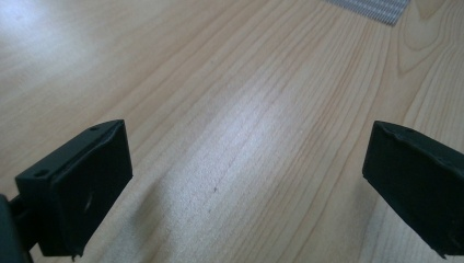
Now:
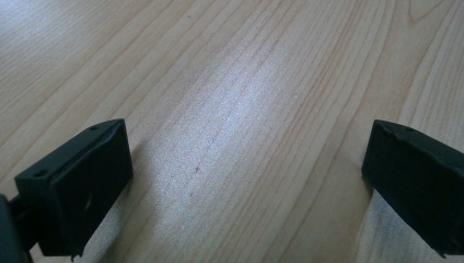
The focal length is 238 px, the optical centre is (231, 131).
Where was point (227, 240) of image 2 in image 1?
[239, 253]
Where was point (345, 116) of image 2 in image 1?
[344, 150]
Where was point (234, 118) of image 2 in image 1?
[248, 148]
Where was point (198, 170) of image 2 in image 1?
[216, 190]
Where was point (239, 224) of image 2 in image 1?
[250, 239]
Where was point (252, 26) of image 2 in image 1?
[264, 72]
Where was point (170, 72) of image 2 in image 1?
[195, 107]
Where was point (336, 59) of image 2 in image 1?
[336, 102]
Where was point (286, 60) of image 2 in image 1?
[293, 101]
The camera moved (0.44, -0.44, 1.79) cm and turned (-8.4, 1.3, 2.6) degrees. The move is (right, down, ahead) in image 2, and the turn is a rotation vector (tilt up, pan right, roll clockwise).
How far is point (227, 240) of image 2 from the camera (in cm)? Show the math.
Same point in image 1: (239, 253)
Lens distortion: small
Without the rotation = (239, 253) rotated by (8.4, -1.3, -2.6) degrees = (238, 211)
Disparity in y = 211 - 240 = -29 px
Pixels from centre = 211 - 131 = 80 px
Depth = (focal length * move down - pixels from centre * move ahead) / disparity = (238 * (-0.44) - 80 * 1.79) / (-29) = (-104.72 - 143.2) / (-29) = -247.92 / (-29) = 8.5 cm
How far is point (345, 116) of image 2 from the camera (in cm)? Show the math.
Same point in image 1: (344, 150)
Lens distortion: small
Without the rotation = (344, 150) rotated by (8.4, -1.3, -2.6) degrees = (337, 110)
Disparity in x = 337 - 345 = -8 px, too small to triangulate
Depth ≈ 10.7 cm
